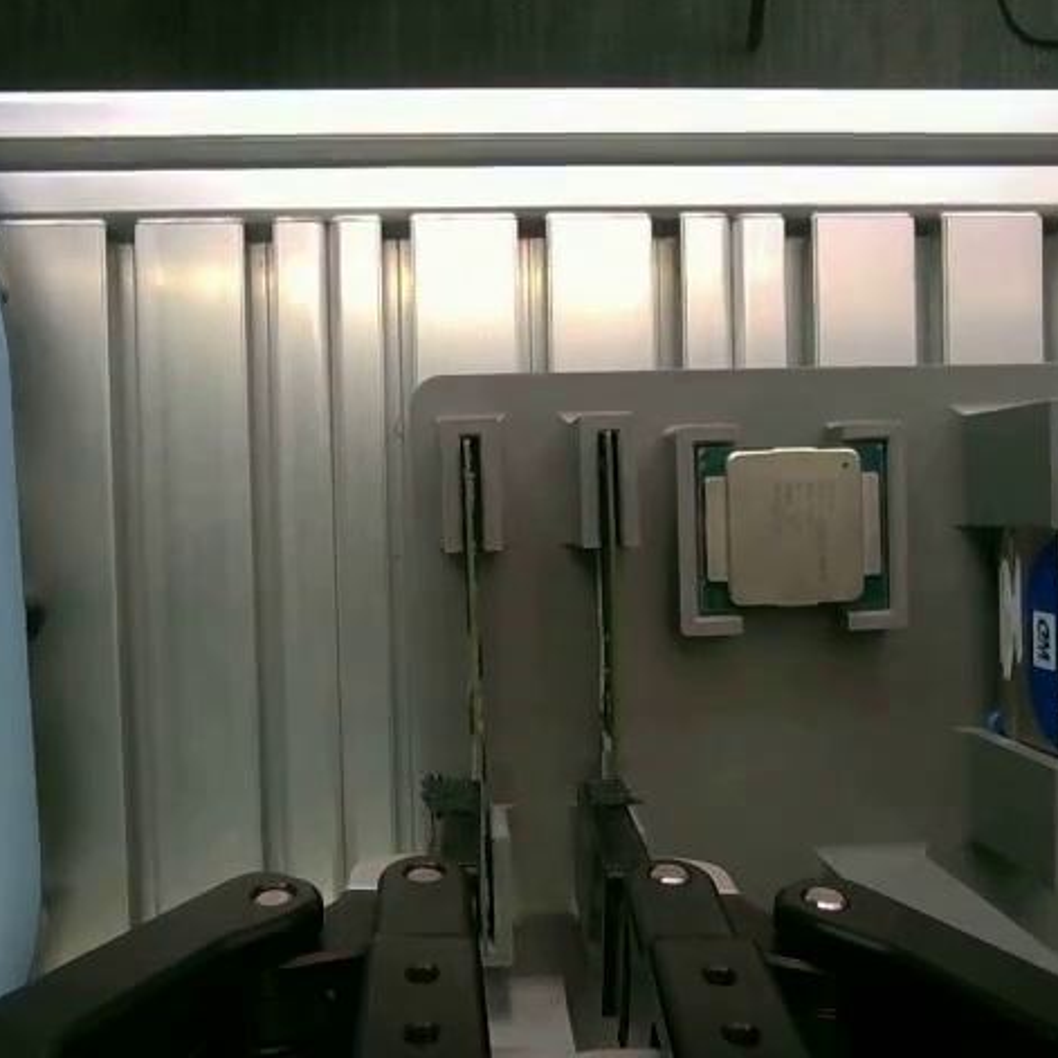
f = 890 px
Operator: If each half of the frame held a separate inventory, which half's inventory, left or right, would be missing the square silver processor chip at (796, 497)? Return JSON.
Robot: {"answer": "left"}
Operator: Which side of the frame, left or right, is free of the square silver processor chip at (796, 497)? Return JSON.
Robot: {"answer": "left"}
